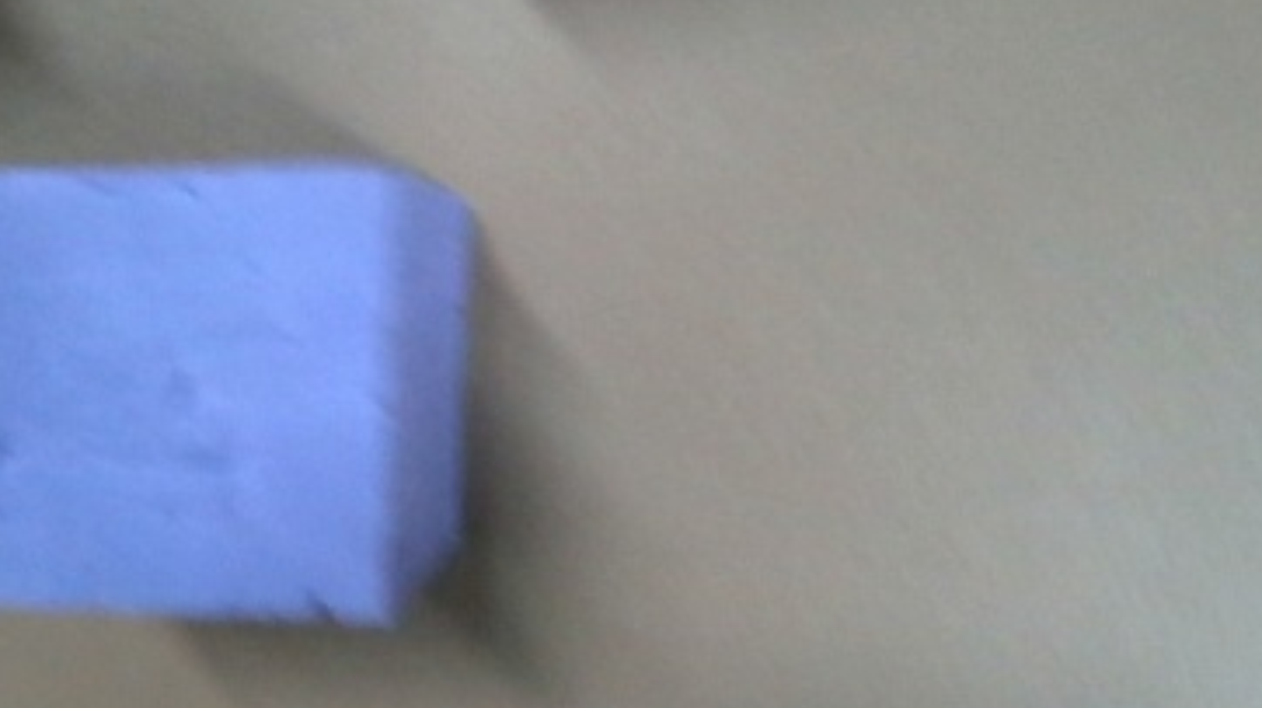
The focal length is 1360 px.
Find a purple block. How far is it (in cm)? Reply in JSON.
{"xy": [200, 392], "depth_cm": 17.5}
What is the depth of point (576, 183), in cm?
22.4
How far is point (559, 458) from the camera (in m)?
0.23
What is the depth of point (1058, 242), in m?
0.22
